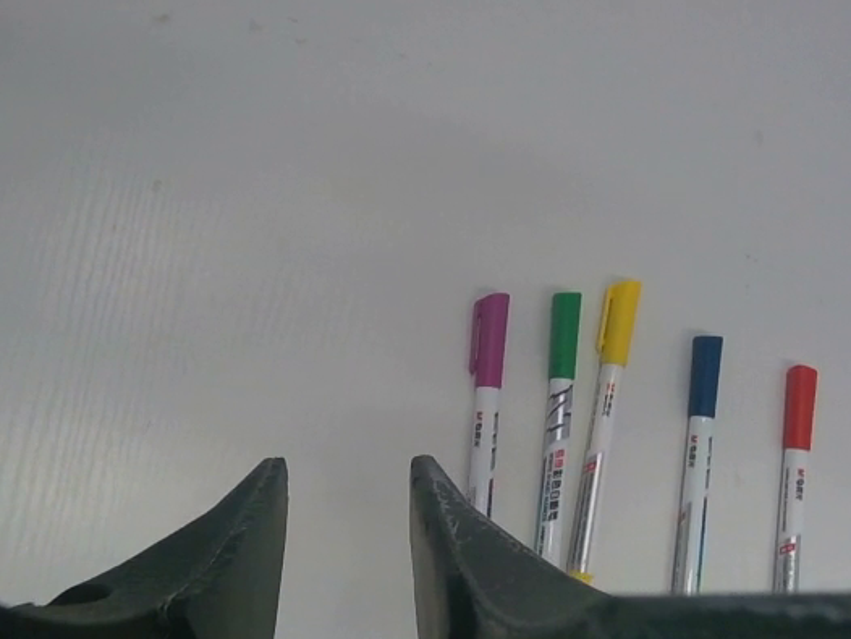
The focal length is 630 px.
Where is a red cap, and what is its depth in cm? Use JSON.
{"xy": [801, 379], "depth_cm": 31.1}
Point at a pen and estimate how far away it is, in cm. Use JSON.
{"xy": [622, 295], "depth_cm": 29.0}
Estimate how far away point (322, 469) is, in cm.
25.1
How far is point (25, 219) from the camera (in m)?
0.238
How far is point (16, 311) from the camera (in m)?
0.232
